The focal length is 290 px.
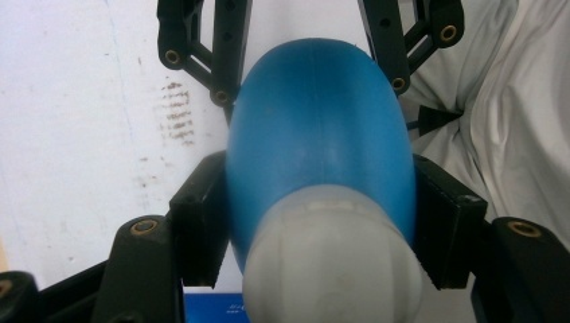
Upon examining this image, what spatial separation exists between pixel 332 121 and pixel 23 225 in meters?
0.481

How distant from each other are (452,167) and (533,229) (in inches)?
16.78

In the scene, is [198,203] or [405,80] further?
[405,80]

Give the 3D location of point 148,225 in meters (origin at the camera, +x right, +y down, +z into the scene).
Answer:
(-0.034, 0.016, 0.072)

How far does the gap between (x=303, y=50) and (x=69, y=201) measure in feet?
1.353

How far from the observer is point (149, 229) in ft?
0.231

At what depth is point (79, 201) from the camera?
36.4 cm

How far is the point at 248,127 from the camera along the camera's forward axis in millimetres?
68

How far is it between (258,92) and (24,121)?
42.1 centimetres

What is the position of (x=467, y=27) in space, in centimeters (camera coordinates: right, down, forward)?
(25.3, -18.7, 40.2)

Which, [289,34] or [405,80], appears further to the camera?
[289,34]

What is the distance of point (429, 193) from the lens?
0.079 m

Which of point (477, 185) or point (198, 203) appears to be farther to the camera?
point (477, 185)

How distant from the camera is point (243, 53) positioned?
0.110 meters

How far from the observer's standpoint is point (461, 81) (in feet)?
1.416

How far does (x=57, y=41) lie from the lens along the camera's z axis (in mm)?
331

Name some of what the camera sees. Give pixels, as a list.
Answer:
- white cap [332, 263]

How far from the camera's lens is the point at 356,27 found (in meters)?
0.305
